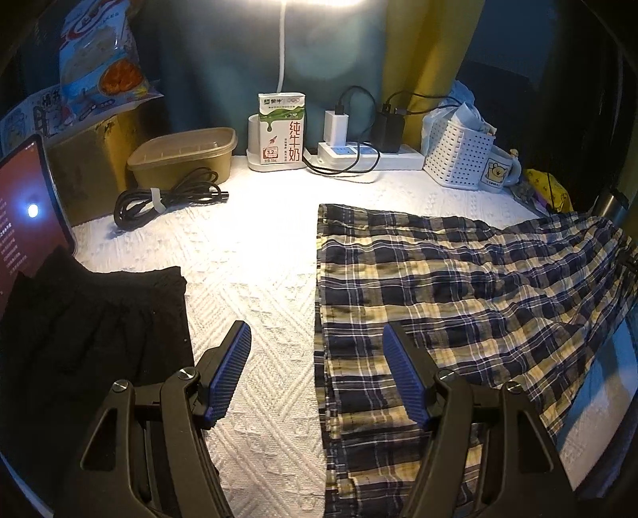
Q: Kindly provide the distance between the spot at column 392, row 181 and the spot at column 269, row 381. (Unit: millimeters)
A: 334 mm
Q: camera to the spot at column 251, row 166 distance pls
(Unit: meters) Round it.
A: 0.35 m
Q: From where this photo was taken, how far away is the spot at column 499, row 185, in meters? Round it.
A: 0.37 m
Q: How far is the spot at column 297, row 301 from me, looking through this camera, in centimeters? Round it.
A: 20 cm
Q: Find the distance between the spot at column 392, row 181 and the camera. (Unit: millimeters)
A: 362 mm
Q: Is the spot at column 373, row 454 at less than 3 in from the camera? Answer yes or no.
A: no
